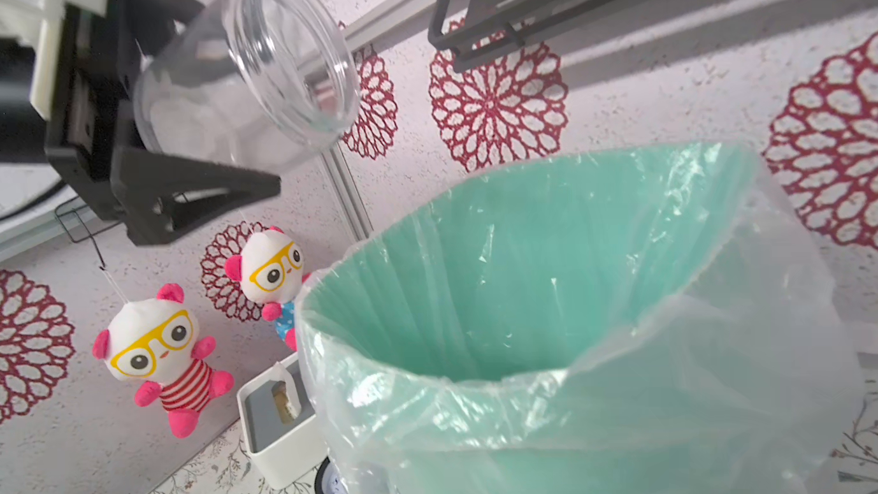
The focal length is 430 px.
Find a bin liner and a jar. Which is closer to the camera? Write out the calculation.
Bin liner: at (686, 378), depth ≈ 12.4 cm
Jar: at (244, 97), depth ≈ 19.9 cm
Comparison: 12.4 < 19.9
Closer: bin liner
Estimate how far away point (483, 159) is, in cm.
60.8
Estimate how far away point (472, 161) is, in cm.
62.5
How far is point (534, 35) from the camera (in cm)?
38.0
